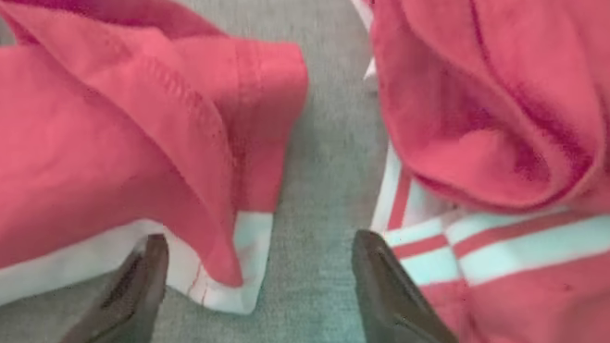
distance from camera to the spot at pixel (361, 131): 14.6 centimetres
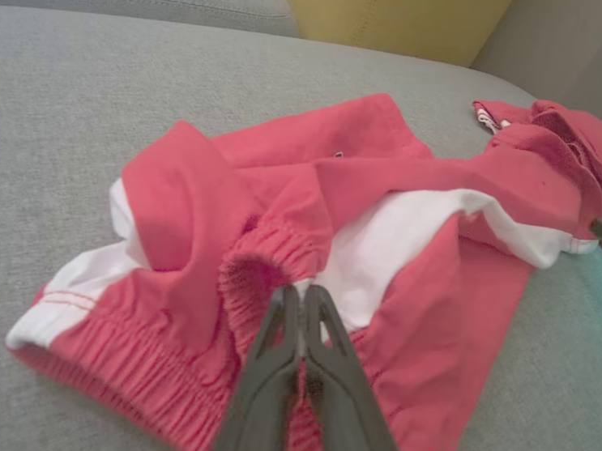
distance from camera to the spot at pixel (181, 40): 31.0 centimetres
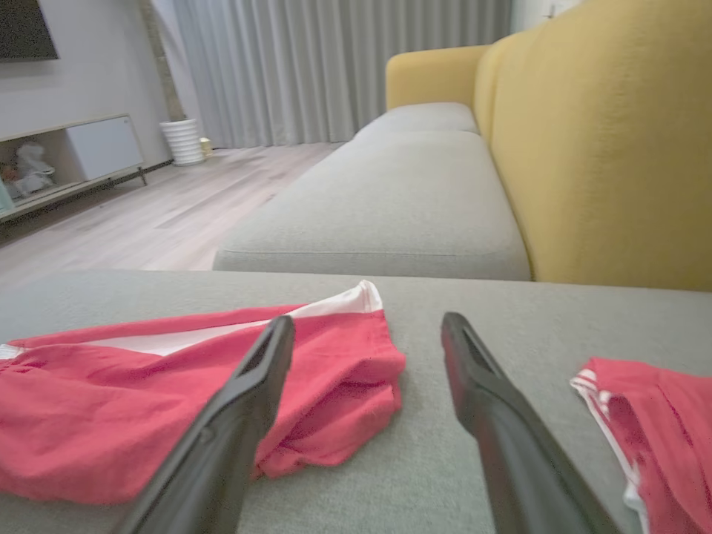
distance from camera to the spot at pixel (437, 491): 18.9 centimetres
